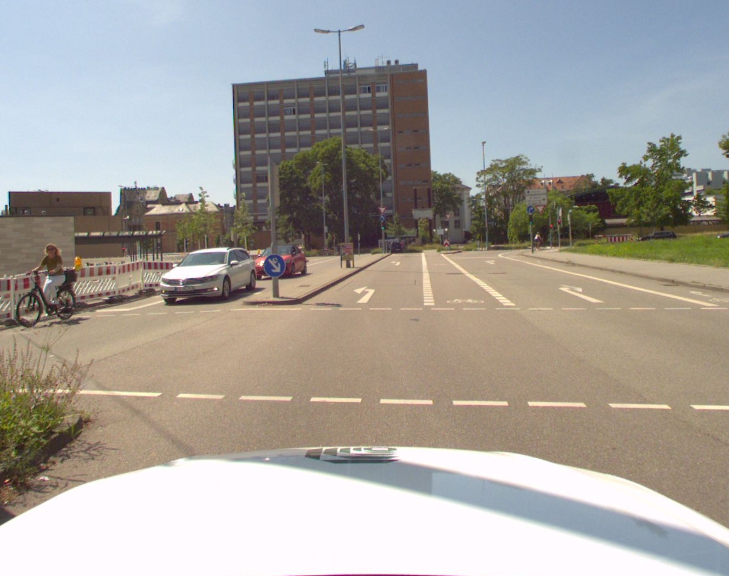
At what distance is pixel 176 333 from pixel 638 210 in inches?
3248

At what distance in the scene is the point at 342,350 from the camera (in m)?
7.95

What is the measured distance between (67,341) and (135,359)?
278cm

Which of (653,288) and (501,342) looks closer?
(501,342)

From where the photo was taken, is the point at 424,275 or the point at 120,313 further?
the point at 424,275

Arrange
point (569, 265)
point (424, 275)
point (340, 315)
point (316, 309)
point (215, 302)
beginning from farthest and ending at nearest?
1. point (569, 265)
2. point (424, 275)
3. point (215, 302)
4. point (316, 309)
5. point (340, 315)

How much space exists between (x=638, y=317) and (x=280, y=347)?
6793 mm

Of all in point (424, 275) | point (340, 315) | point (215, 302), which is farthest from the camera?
point (424, 275)

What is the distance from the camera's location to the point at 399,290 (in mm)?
16775

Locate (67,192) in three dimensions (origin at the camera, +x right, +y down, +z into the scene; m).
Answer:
(-29.31, -9.23, 53.08)

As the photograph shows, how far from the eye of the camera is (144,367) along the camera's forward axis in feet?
23.2

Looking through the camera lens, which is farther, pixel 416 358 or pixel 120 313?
pixel 120 313

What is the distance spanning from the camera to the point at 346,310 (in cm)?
1245

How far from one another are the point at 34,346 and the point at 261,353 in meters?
4.28

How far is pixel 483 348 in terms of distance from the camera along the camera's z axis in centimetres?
797

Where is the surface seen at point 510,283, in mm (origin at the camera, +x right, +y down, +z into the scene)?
(4776, -181, 18843)

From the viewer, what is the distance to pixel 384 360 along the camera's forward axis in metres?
7.30

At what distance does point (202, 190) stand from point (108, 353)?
3414 centimetres

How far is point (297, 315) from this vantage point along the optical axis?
38.6 ft

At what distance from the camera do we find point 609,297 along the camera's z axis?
14.3 meters

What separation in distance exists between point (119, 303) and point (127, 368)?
34.9ft

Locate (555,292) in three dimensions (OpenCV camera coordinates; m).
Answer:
(5.17, 0.09, 15.63)

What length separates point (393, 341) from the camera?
8713 millimetres
